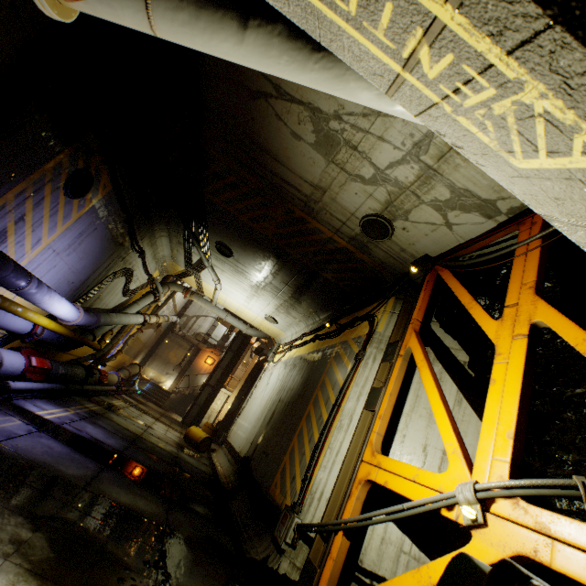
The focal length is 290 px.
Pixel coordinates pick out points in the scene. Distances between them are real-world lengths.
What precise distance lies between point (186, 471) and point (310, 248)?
26.2 feet

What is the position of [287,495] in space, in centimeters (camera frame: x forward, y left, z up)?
(653, 13, -452)

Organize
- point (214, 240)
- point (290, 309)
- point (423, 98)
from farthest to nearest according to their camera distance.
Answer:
point (290, 309) → point (214, 240) → point (423, 98)

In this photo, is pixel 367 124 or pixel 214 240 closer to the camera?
pixel 367 124

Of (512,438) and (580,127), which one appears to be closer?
(580,127)

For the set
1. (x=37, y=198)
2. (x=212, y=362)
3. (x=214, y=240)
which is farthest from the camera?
(x=212, y=362)

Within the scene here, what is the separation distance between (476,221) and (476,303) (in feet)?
6.22

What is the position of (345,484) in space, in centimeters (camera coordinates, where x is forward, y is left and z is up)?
(524, -94, -343)

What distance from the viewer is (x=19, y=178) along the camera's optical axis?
5773 mm

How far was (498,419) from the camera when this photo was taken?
3367 mm

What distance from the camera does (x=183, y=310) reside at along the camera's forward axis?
2920 cm

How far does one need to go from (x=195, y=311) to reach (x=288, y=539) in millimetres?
26275

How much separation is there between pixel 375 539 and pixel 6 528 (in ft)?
16.9

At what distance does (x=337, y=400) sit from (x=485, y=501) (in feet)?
13.1

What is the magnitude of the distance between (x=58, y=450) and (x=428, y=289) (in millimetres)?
8122

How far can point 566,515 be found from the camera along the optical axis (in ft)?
12.1

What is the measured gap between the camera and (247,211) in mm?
9000

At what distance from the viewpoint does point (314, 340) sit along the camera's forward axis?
38.1 feet

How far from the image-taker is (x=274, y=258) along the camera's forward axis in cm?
1059

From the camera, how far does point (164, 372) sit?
2708 centimetres

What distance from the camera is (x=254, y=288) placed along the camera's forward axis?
45.2ft

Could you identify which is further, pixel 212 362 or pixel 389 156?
pixel 212 362

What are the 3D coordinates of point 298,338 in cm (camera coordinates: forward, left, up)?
(1422, -24, -220)
